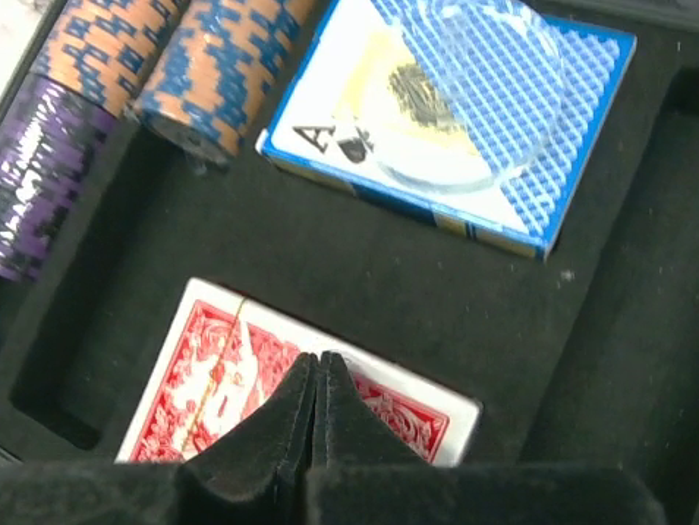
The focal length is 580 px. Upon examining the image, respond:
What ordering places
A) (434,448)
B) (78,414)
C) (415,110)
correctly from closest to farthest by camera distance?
(434,448) < (415,110) < (78,414)

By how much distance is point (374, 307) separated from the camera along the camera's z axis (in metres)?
0.165

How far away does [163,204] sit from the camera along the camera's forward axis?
217 mm

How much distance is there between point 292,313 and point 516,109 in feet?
0.278

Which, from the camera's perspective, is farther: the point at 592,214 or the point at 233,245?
the point at 233,245

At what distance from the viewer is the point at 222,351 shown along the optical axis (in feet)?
0.546

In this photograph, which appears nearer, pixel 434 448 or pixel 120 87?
pixel 434 448

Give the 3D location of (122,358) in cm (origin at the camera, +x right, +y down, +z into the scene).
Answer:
(-8.2, 3.5, 20.5)

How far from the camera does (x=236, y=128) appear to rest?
0.187 m

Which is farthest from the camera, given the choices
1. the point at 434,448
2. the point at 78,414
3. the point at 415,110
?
the point at 78,414

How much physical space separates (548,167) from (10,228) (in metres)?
0.171

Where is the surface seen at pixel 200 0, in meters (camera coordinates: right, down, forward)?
(-0.049, -0.085, 0.191)

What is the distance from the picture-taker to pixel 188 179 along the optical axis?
0.712ft

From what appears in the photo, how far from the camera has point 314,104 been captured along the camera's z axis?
176 millimetres

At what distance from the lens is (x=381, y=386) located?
0.151 m

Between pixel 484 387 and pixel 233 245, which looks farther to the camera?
pixel 233 245

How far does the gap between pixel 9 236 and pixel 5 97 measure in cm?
7.2

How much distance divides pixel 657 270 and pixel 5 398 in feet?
0.697

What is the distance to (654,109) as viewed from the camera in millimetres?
160

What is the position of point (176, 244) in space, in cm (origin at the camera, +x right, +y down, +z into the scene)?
(-6.4, -0.7, 21.1)

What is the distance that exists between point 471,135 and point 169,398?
0.374 ft

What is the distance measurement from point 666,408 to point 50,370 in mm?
200

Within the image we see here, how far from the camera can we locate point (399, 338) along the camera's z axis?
16.1 centimetres
